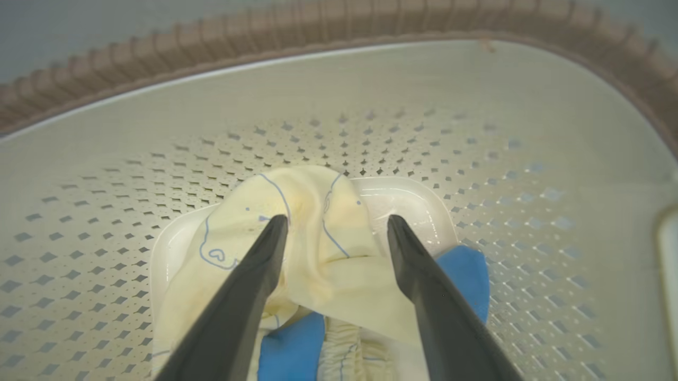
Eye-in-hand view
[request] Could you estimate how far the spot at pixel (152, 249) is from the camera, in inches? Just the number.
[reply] 7.3
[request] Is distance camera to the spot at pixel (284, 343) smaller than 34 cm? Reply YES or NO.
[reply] YES.
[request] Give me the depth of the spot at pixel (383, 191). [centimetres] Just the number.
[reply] 18.5
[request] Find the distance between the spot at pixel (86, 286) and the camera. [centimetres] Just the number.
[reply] 15.2
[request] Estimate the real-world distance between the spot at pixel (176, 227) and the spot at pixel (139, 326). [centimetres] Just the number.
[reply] 7.2
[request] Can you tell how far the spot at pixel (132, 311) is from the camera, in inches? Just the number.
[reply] 6.9
